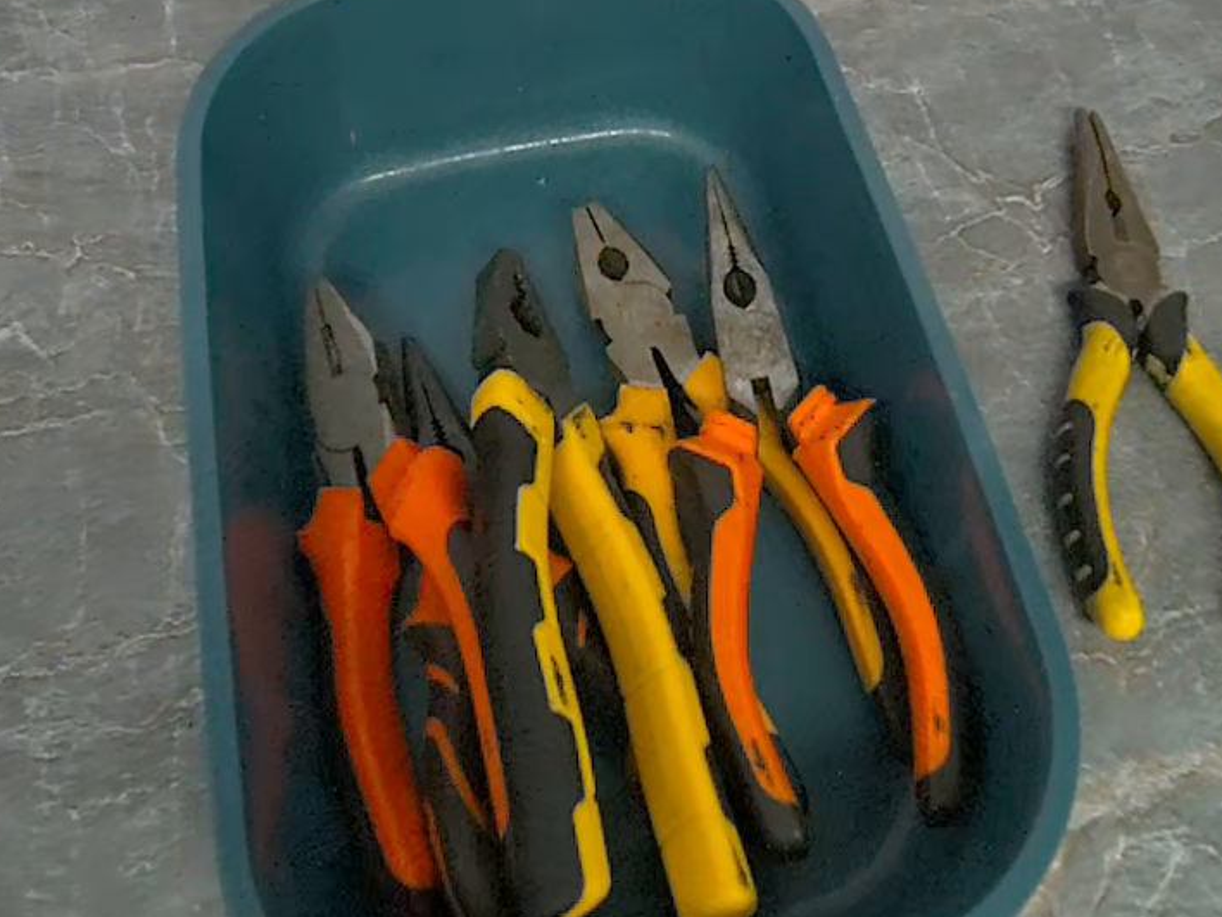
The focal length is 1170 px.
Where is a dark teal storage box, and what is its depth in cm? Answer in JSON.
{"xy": [413, 109], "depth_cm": 33.9}
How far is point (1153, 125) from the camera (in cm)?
38.0
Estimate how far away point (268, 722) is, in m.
0.233
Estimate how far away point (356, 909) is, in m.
0.248
